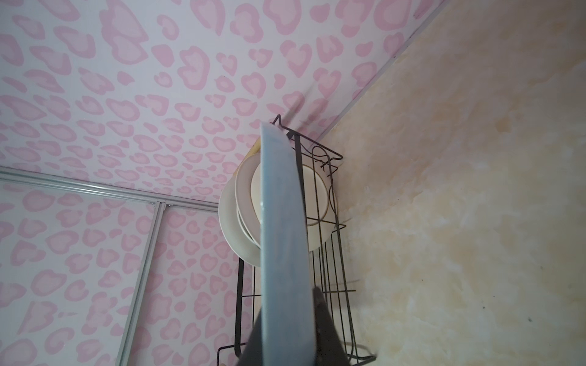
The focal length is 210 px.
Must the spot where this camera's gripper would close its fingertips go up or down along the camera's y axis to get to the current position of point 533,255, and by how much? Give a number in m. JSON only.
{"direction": "down", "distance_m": 0.023}

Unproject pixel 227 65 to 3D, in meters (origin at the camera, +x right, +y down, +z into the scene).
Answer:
(-0.146, -0.253, 0.466)

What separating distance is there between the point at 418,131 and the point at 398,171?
0.244 feet

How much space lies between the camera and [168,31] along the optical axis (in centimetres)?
40.6

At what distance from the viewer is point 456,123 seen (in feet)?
1.029

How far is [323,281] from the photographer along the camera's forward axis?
0.500m

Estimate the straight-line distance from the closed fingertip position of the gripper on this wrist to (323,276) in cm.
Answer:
44.3

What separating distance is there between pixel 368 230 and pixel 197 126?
53.4 cm

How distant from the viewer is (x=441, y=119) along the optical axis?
0.332m

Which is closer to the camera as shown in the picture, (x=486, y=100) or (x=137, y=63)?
(x=486, y=100)

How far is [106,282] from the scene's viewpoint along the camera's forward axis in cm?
68.6

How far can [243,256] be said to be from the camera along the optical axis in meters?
0.456

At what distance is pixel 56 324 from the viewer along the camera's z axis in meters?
0.593

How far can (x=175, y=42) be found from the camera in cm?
42.2

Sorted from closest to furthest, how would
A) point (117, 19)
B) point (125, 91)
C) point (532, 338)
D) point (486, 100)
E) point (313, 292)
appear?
point (313, 292) → point (532, 338) → point (486, 100) → point (117, 19) → point (125, 91)

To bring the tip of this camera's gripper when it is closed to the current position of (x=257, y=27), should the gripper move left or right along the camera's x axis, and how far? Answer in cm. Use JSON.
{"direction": "left", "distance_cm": 6.6}

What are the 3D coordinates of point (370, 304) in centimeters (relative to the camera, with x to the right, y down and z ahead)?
(14.8, 21.0, 38.2)

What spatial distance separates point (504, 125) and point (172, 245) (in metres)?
1.000

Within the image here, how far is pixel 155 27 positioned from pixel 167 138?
0.303 metres

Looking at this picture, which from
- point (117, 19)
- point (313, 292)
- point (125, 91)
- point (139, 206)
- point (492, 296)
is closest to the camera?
point (313, 292)

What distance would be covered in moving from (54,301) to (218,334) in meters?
0.509

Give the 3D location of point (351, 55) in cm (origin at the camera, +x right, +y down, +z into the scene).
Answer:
(13.6, -27.3, 46.3)

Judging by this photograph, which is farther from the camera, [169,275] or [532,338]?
[169,275]

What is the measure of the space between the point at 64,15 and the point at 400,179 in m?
0.681

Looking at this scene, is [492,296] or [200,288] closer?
[492,296]

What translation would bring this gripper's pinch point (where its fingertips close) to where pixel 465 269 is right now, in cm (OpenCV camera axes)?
(23.3, 5.5, 17.7)

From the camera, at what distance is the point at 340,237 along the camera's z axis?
47.9 centimetres
